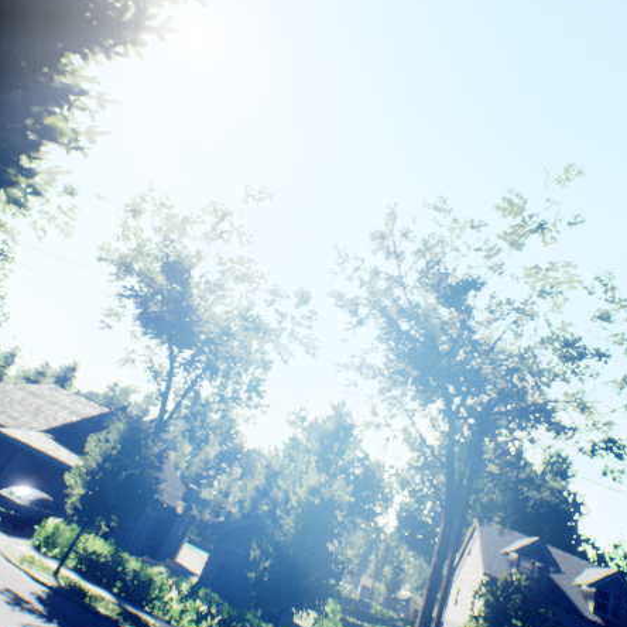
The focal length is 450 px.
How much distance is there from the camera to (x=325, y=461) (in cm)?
6193

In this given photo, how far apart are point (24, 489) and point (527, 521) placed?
67.3 m

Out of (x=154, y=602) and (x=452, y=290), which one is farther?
(x=452, y=290)

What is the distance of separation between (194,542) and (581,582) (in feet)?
153

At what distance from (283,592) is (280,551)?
4.11ft

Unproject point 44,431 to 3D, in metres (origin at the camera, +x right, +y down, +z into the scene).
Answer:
(-18.52, 8.14, 31.33)

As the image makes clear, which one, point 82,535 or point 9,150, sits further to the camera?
point 82,535

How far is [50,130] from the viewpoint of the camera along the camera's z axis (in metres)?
6.95

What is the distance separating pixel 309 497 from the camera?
15935mm

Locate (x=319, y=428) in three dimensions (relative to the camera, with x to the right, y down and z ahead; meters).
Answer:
(1.00, 16.53, 64.96)

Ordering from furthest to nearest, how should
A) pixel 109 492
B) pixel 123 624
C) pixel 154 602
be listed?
pixel 154 602 → pixel 109 492 → pixel 123 624

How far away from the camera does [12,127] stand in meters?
6.03

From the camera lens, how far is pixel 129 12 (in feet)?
24.5

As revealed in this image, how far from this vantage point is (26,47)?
19.6 feet

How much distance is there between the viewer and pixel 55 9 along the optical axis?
624 centimetres

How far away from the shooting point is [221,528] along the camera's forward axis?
91.1 feet

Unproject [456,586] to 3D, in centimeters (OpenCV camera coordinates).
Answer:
(1188, 2257, 3747)

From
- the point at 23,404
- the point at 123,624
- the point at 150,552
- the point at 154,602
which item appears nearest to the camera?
the point at 123,624

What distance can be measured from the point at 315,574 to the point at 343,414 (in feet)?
164

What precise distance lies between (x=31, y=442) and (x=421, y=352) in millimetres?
23543

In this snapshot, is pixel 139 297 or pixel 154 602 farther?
pixel 139 297

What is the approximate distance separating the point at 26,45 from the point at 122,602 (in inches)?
730

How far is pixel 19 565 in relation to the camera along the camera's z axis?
621 inches
